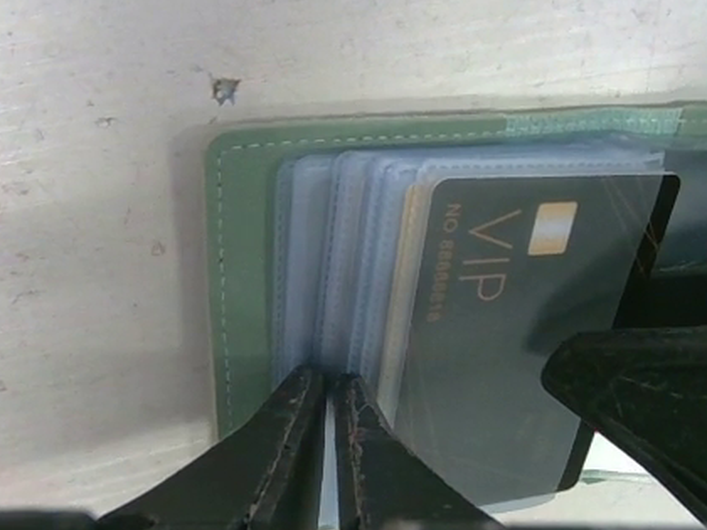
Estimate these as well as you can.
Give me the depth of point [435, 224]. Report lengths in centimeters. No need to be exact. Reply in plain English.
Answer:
In this image, the depth of point [435, 224] is roughly 13 centimeters.
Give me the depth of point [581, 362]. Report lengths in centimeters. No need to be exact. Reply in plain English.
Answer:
In this image, the depth of point [581, 362] is roughly 14 centimeters.
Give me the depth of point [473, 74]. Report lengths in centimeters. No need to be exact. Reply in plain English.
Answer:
In this image, the depth of point [473, 74] is roughly 14 centimeters.
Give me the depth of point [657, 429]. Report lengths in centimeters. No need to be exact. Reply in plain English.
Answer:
In this image, the depth of point [657, 429] is roughly 14 centimeters.
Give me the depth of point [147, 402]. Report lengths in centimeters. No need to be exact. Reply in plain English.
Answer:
In this image, the depth of point [147, 402] is roughly 15 centimeters.
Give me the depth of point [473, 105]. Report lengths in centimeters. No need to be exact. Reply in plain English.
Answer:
In this image, the depth of point [473, 105] is roughly 14 centimeters.
